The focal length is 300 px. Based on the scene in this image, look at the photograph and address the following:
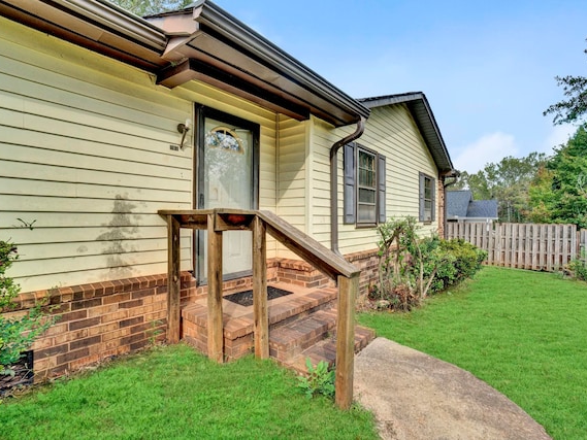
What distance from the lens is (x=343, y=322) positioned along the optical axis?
212cm

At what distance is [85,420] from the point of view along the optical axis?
6.53 ft

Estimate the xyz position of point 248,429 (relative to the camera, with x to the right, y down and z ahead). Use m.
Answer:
(-0.29, 1.35, 1.93)

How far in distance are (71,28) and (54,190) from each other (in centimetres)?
131

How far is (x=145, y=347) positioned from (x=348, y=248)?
11.2ft

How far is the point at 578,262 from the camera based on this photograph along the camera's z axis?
24.6ft

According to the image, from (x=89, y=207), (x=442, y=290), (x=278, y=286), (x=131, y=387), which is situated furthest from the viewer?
(x=442, y=290)

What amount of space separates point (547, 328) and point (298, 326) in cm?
359

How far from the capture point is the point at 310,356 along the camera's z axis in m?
2.76

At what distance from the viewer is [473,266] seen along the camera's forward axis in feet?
21.6

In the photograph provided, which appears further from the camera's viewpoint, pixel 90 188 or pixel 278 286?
pixel 278 286

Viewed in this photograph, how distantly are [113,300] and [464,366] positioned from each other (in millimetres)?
3509

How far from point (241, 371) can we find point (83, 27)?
3065 millimetres

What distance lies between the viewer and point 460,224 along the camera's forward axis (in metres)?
10.6

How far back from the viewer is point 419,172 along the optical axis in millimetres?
8505

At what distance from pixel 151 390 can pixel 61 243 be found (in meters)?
1.47

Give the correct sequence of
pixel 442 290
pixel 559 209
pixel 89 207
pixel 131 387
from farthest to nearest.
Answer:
pixel 559 209 > pixel 442 290 > pixel 89 207 > pixel 131 387

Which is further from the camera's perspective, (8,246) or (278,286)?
(278,286)

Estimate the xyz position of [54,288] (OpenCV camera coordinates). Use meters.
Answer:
(-2.01, 0.57, 2.59)

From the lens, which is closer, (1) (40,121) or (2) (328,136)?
(1) (40,121)

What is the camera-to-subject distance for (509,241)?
31.0 ft

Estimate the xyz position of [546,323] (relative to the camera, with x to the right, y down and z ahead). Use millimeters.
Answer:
(3700, 1505, 4253)

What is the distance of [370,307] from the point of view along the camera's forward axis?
4919 millimetres
